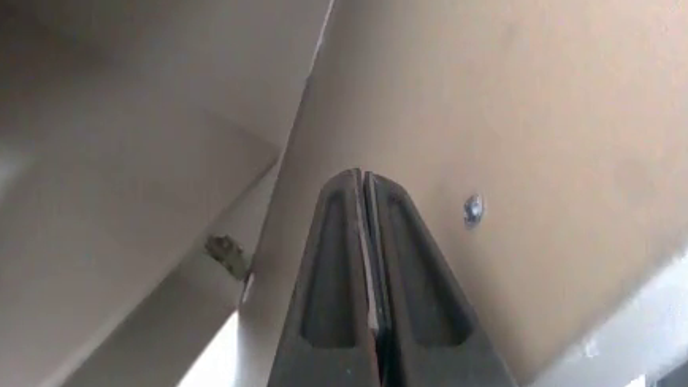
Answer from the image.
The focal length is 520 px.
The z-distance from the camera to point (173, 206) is 44 cm.
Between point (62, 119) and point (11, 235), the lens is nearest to point (11, 235).
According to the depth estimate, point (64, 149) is 45 cm from the camera.
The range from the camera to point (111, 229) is 41 cm.
